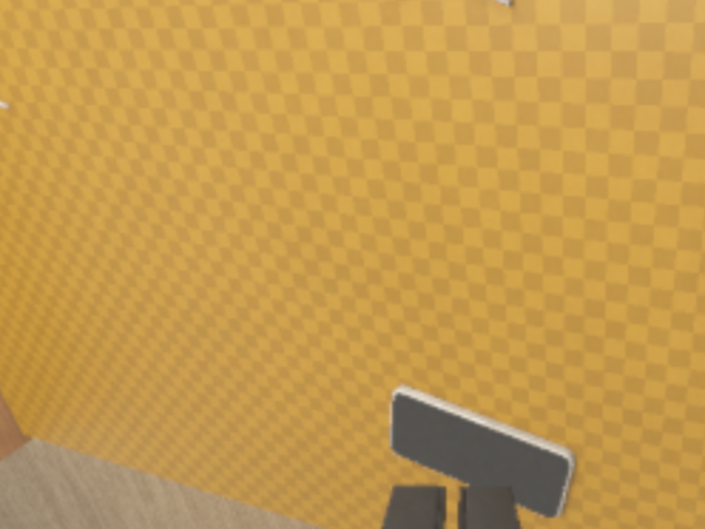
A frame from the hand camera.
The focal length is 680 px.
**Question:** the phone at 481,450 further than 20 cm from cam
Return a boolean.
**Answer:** True

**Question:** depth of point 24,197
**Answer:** About 66.0 cm.

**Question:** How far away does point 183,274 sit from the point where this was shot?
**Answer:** About 59.3 cm.

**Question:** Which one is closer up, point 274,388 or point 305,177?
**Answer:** Point 305,177.

